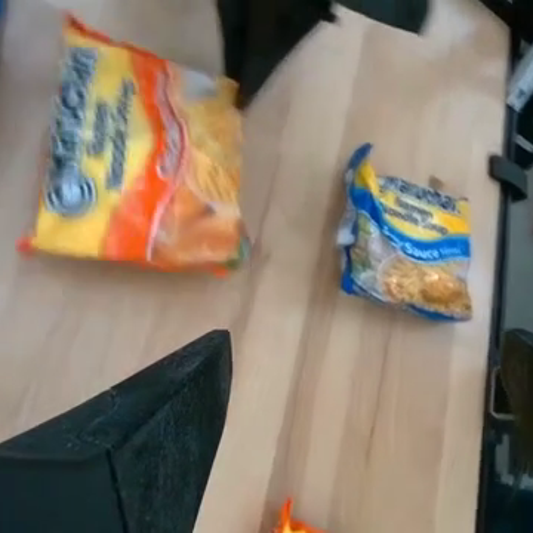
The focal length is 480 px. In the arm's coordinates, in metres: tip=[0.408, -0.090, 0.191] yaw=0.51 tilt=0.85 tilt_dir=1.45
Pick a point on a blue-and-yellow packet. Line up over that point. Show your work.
Blue-and-yellow packet: pixel (409, 252)
Going straight down, the gripper lands at: (150, 394)
Offset right in the image ~ 0.163 m
Offset up in the image ~ 0.103 m
Image right, in the arm's axes = (cos(yaw), sin(yaw)) = (cos(0.51), sin(0.51)) = (0.873, 0.488)
Image up, in the arm's axes = (-sin(yaw), cos(yaw)) = (-0.488, 0.873)
Move = offset right * image right + offset up * image up = 0.163 * (0.873, 0.488) + 0.103 * (-0.488, 0.873) = (0.092, 0.169) m
New position = tip + move = (0.408, -0.090) + (0.092, 0.169) = (0.500, 0.079) m
Distance to move = sqrt(0.092**2 + 0.169**2) = 0.192 m
Lined up before the move (within 0.02 m)? 0.192 >= 0.02, so no
